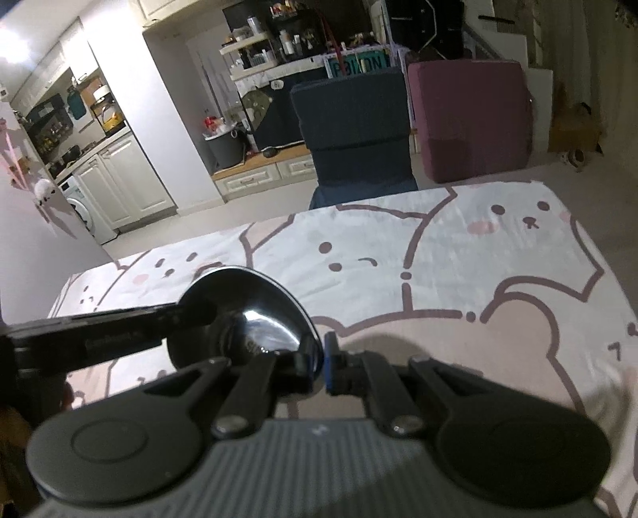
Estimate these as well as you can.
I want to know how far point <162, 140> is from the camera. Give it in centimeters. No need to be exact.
Looks like 180 cm.

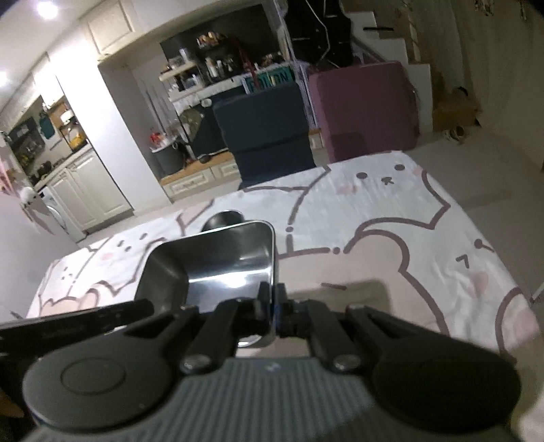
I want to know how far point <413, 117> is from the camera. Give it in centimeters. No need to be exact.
Looks like 178 cm.

